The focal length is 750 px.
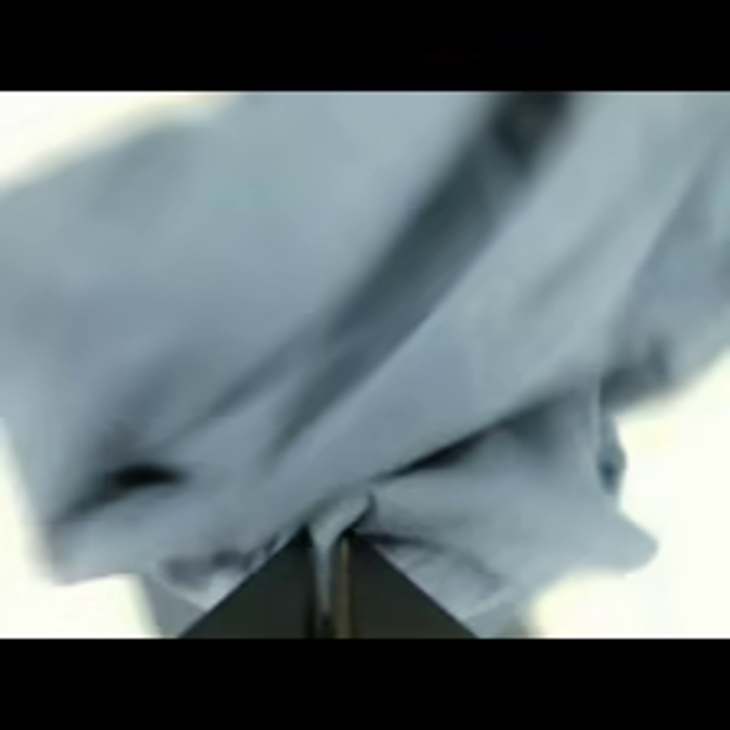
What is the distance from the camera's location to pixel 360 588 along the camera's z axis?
15.4 centimetres

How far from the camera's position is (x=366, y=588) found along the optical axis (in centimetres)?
15.3

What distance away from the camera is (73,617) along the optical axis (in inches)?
13.49

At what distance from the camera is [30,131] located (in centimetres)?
30.8

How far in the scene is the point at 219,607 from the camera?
5.57 inches

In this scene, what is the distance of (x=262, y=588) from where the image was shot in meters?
0.151
